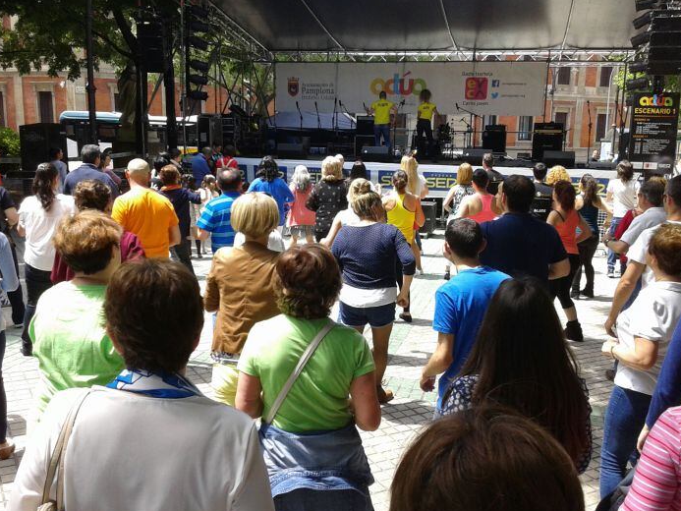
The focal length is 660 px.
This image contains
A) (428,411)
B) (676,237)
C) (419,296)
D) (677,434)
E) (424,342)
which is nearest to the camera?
(677,434)

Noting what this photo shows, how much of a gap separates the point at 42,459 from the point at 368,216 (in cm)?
338

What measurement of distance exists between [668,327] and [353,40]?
19.7m

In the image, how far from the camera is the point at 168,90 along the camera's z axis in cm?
1823

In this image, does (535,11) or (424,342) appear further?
(535,11)

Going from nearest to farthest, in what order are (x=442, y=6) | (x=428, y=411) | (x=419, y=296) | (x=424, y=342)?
1. (x=428, y=411)
2. (x=424, y=342)
3. (x=419, y=296)
4. (x=442, y=6)

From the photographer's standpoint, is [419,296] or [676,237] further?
[419,296]

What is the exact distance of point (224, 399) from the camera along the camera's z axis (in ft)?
10.5

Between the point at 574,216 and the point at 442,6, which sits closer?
the point at 574,216

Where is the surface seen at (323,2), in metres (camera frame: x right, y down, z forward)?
(-0.44, -6.69, 17.56)

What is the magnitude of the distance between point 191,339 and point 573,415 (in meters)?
1.22

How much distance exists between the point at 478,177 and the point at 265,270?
395cm

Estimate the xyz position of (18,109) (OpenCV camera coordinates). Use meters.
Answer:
(-21.43, -9.70, 43.93)

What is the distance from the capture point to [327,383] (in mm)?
2439

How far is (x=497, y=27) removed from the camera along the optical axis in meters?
18.8

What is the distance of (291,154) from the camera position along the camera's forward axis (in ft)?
64.3

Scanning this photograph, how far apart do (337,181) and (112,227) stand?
14.7 ft

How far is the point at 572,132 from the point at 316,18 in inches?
1362

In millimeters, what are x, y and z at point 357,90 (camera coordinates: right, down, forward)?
(564, -5566, 22452)

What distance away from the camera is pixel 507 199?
15.1 feet

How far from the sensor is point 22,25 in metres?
21.9

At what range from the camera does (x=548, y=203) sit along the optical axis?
23.7ft

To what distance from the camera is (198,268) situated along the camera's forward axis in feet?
32.2
